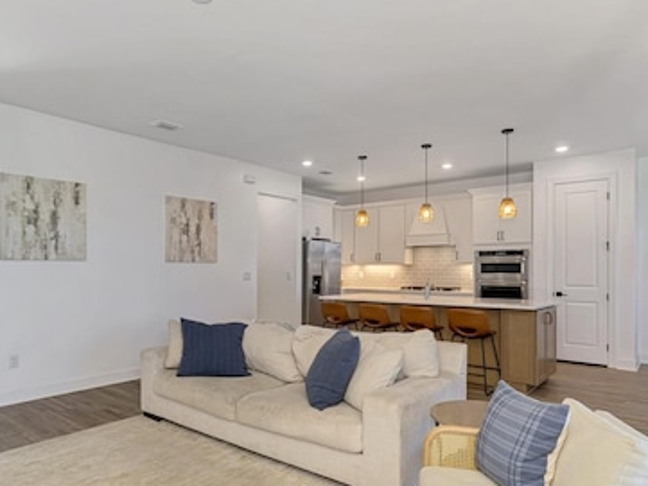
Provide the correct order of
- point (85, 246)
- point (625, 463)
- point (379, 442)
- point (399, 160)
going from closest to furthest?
point (625, 463)
point (379, 442)
point (85, 246)
point (399, 160)

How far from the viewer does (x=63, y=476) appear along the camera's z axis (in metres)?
2.76

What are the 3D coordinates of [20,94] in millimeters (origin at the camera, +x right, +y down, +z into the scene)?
(-2623, -1275, 4095)

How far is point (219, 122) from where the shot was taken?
4995 mm

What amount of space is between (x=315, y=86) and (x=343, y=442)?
2.76 meters

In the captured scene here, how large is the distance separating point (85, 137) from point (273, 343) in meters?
3.08

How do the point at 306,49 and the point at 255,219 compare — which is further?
the point at 255,219

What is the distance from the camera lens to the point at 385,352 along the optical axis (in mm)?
2984

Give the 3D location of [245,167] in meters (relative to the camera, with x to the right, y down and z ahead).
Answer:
(-1.13, -1.03, 6.83)

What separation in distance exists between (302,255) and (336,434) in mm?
5419

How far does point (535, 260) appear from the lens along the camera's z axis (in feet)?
22.9

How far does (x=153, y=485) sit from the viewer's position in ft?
8.84

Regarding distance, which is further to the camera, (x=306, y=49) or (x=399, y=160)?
(x=399, y=160)

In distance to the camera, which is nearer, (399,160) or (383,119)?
(383,119)

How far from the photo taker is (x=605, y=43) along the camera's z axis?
3.41m

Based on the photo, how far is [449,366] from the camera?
3.27 meters

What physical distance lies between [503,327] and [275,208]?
12.4ft

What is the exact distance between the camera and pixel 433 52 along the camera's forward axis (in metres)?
3.47

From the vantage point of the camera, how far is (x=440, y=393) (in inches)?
115

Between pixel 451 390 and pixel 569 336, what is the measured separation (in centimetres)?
441

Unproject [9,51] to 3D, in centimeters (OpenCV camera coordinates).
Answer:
(-216, -131, 328)

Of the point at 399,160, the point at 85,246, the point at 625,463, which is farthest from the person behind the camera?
the point at 399,160

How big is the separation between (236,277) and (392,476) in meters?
4.43
